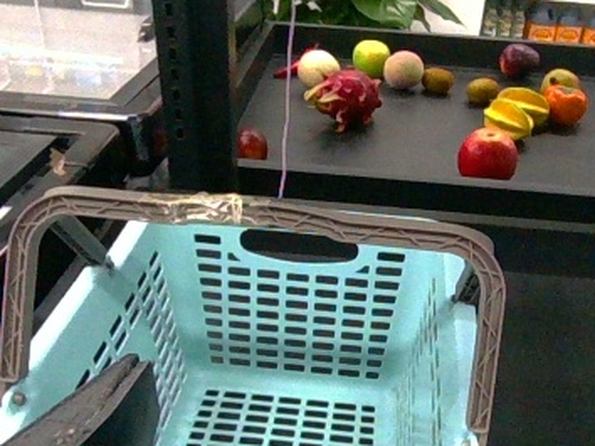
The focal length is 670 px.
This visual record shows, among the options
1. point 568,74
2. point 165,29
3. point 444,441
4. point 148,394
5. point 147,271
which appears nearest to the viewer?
point 148,394

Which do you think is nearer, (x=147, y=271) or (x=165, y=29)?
(x=147, y=271)

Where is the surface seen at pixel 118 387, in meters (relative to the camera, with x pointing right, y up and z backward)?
(-0.024, -0.022, -0.093)

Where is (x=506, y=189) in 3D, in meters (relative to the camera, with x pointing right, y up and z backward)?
(0.299, 0.048, -0.942)

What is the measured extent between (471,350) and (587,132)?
39.82 inches

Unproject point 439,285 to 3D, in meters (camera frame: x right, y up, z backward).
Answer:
(0.118, -0.051, -0.546)

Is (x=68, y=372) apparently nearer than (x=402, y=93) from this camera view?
Yes

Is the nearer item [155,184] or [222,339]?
[222,339]

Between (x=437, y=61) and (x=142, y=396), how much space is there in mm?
1577

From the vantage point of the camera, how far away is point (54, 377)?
1.436 ft

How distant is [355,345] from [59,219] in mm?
326

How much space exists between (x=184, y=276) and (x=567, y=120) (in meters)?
0.943

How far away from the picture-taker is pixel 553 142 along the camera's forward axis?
1248mm

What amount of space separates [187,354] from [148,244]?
135mm

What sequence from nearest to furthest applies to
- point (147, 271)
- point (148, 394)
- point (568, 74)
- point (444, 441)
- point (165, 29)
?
point (148, 394), point (444, 441), point (147, 271), point (165, 29), point (568, 74)

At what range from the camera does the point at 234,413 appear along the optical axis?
2.130ft

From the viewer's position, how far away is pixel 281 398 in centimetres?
66.4

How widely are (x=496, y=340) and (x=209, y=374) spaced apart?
38.2 cm

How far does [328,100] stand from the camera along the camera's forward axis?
1208 millimetres

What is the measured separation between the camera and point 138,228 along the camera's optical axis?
1.905ft

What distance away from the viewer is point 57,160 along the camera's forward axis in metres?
0.764

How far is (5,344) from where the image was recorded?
40.4cm

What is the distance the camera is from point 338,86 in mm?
1213
